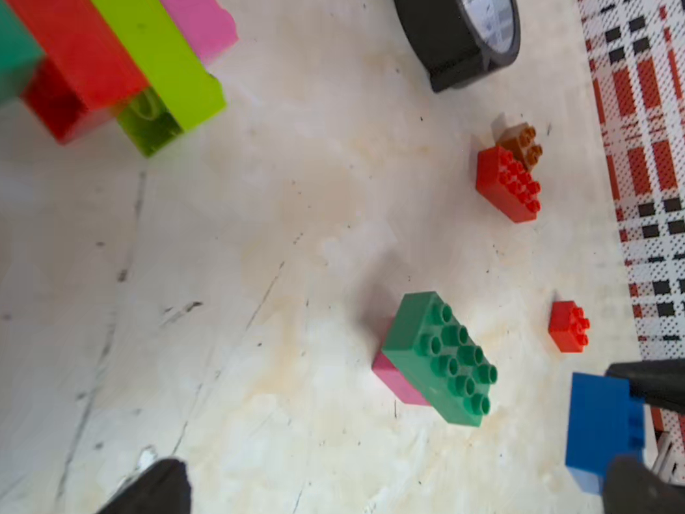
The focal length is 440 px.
- The gripper should back off from the green block at (432,352); which way should it move sideways?
- left
- With fingertips that can travel 200 millimeters in a straight line, would the gripper fail to reach the pink brick at (384,368)?
- no
